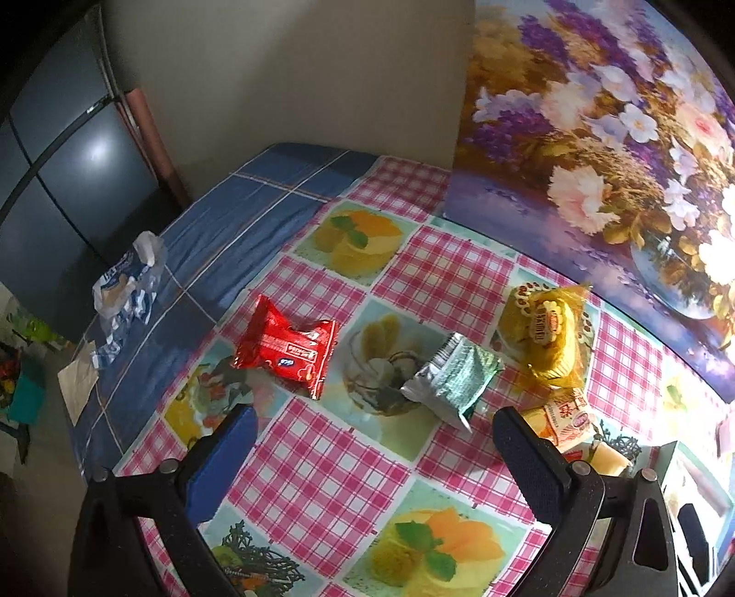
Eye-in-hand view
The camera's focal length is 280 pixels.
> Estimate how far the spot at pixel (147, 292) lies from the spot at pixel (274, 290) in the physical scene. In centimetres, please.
20.5
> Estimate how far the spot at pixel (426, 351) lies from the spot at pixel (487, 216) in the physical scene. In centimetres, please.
18.1
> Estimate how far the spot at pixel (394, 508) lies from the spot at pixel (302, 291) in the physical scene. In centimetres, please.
23.1
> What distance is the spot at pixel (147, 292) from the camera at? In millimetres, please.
303
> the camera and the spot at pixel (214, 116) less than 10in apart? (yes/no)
no
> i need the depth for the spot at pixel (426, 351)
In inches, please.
10.0
